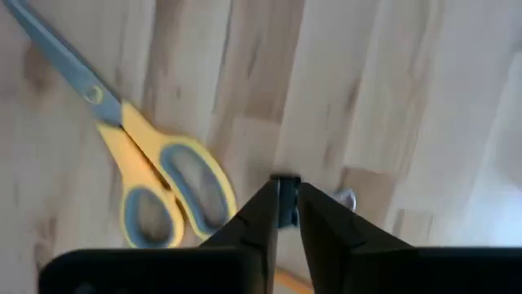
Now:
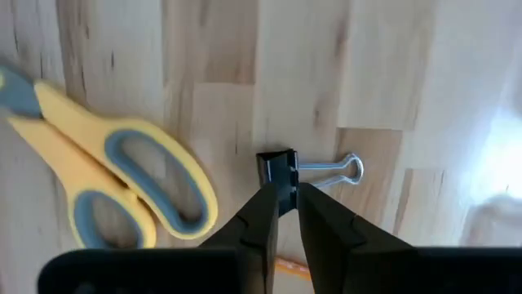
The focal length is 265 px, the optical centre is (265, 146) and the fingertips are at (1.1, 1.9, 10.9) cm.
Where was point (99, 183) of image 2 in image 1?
[150, 182]
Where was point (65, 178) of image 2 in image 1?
[125, 175]
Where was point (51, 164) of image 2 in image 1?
[118, 163]
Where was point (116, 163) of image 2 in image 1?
[166, 170]
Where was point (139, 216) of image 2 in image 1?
[174, 215]
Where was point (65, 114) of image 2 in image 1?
[137, 126]
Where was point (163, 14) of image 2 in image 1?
[222, 64]
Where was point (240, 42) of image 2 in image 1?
[275, 89]
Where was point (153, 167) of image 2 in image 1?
[192, 176]
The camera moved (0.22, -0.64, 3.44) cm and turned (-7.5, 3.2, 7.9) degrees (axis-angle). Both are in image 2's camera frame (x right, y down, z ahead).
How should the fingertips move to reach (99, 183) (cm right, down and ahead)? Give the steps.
Match in image 1: (150, 182)
Lens distortion: small
Without the rotation = (150, 182) rotated by (7.5, -3.2, -7.9) degrees = (137, 164)
Shift in x = 137 - 99 = 38 px
Pixels from centre = 137 - 265 = -128 px
Depth = (focal length * move right - pixels from centre * move ahead) / shift = (265 * 0.22 - (-128) * 3.44) / 38 = (58.3 - (-440.32)) / 38 = 498.62 / 38 = 13.1 cm
Right of the camera = (x - centre x) * depth / focal length = (99 - 265) * 13.1 / 265 = -8.2 cm
Down from the camera = (y - centre y) * depth / focal length = (183 - 146) * 13.1 / 265 = 1.8 cm
Offset = (right, down, depth) - fingertips = (-8.2, 1.8, 13.1) - (1.1, 1.9, 10.9) = (-9.3, -0.1, 2.2) cm
Between the fingers? no
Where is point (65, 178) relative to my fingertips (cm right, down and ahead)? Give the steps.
Match in image 1: (125, 175)
Lens distortion: small
Without the rotation = (125, 175) rotated by (7.5, -3.2, -7.9) degrees = (110, 161)
Shift in x = 110 - 65 = 45 px
Pixels from centre = 110 - 265 = -155 px
Depth = (focal length * move right - pixels from centre * move ahead) / shift = (265 * 0.22 - (-155) * 3.44) / 45 = (58.3 - (-533.2)) / 45 = 591.5 / 45 = 13.1 cm
Right of the camera = (x - centre x) * depth / focal length = (65 - 265) * 13.1 / 265 = -9.9 cm
Down from the camera = (y - centre y) * depth / focal length = (178 - 146) * 13.1 / 265 = 1.6 cm
Offset = (right, down, depth) - fingertips = (-9.9, 1.6, 13.1) - (1.1, 1.9, 10.9) = (-11.0, -0.3, 2.2) cm
Between the fingers? no
